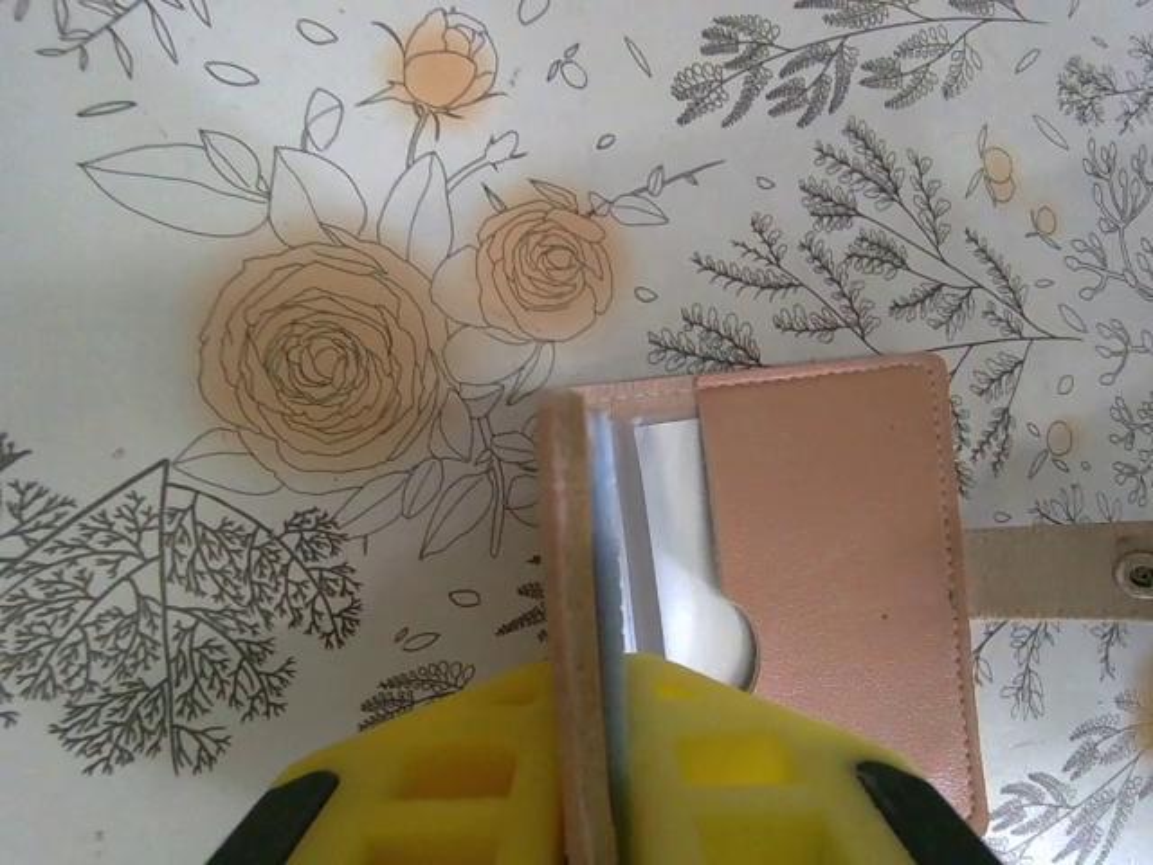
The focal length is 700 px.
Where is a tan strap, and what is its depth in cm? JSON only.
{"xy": [1063, 573], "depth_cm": 15.1}
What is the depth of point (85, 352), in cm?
10.4
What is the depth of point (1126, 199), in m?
0.186
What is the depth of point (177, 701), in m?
0.107
